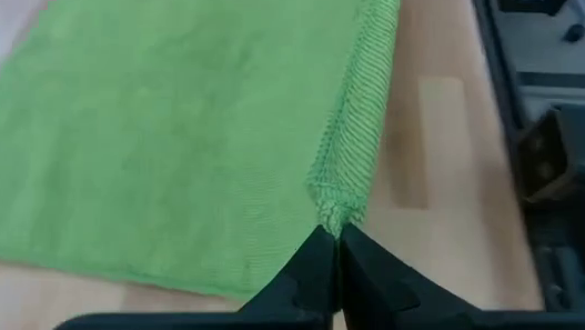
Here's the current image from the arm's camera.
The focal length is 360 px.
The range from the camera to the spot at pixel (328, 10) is 310 millimeters.
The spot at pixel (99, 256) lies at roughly 215 millimeters from the camera.
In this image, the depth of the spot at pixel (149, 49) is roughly 300 millimeters.
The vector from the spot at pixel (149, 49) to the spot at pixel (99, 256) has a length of 172 millimeters.
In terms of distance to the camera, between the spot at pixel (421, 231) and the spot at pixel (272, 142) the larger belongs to the spot at pixel (272, 142).
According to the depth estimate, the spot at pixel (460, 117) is 256 millimeters from the camera.
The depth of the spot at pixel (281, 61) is 284 millimeters.
